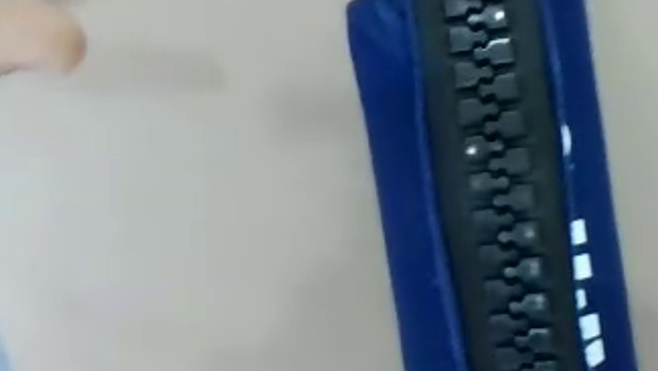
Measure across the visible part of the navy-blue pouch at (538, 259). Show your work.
Real span ≈ 7.7 cm
Edge pixels: (390, 281), (619, 248)
Apparent span = sqrt((619 - 390)^2 + (281 - 248)^2) = 231 px
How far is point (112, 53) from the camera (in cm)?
24.4
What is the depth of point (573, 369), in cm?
16.3
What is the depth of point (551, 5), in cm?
22.1
